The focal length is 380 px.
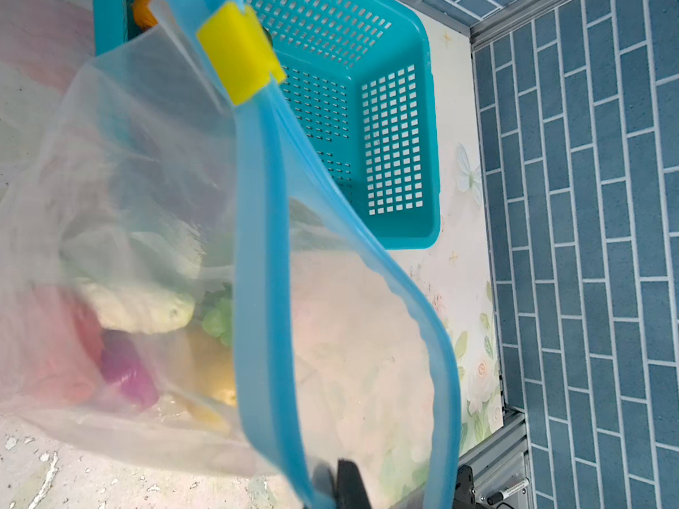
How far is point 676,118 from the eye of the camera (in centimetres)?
58.1

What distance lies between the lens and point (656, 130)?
0.601m

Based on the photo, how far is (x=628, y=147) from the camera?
0.628 m

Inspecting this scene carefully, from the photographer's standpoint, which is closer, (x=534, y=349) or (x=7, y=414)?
(x=7, y=414)

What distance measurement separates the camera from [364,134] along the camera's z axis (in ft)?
1.688

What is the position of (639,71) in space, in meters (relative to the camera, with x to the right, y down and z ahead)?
(0.471, -0.268, 0.610)

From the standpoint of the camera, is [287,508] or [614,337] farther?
[614,337]

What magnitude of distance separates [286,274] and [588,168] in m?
0.750

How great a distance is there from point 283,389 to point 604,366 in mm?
773

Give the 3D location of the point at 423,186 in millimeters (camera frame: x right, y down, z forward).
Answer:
(98, -73, 449)

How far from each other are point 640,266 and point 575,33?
388 millimetres

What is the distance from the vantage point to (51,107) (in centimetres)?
31.4

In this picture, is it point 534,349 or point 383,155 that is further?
point 534,349

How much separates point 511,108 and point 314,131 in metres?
0.486

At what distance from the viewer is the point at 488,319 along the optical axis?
0.732m

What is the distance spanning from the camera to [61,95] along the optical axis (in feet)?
1.046

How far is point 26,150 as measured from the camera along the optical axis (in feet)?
0.990
